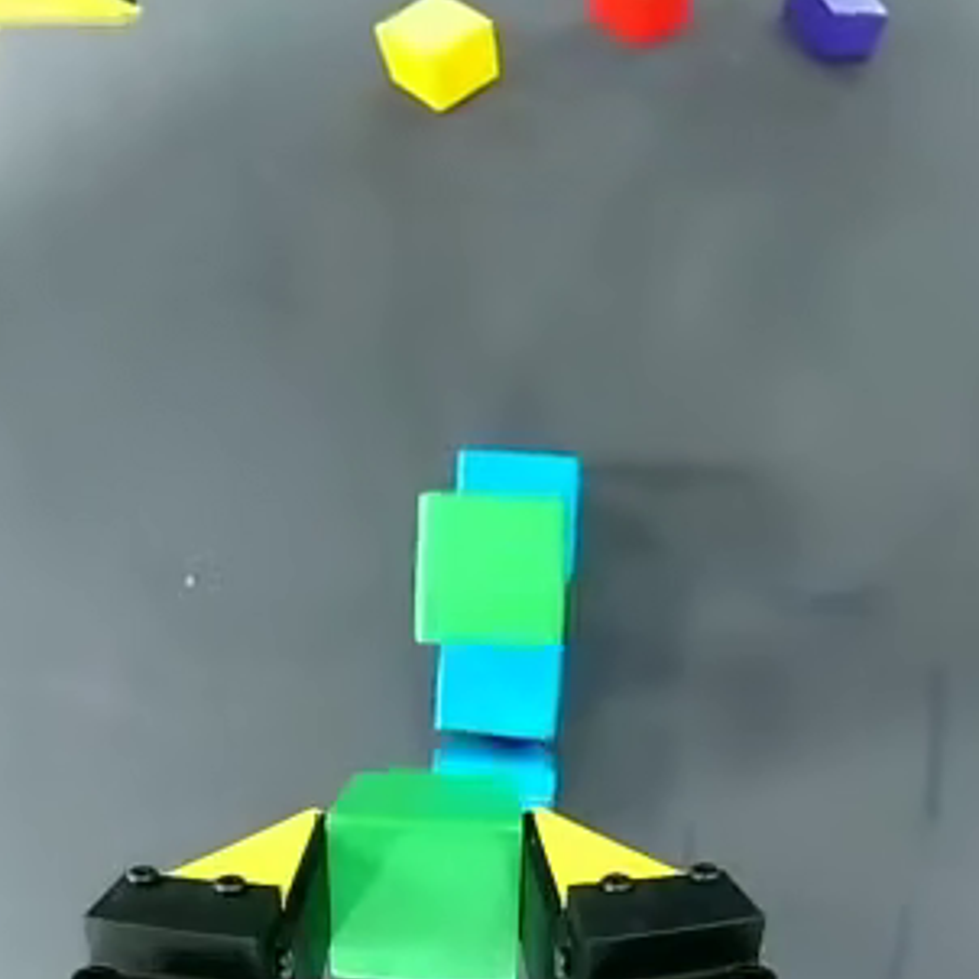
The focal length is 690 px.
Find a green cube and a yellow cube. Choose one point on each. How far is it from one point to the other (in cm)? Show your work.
Green cube: pixel (487, 568), depth: about 13.7 cm
Yellow cube: pixel (439, 43), depth: about 18.0 cm
Gap across the image: about 17.6 cm
Depth gap = 18.0 - 13.7 = 4.3 cm
Straight-line distance = sqrt(gap across the image^2 + depth gap^2) = sqrt(17.6^2 + 4.3^2) = 18.1 cm
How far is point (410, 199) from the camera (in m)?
0.208
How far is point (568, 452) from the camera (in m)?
0.194
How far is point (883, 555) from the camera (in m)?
0.177
